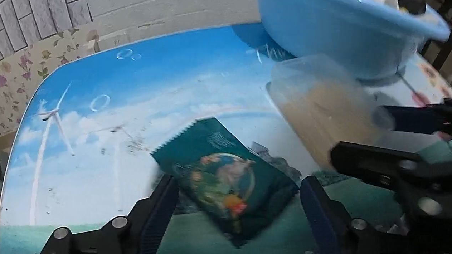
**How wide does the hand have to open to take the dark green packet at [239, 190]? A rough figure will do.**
Around 2 inches.

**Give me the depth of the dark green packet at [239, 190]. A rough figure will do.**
Around 5 inches.

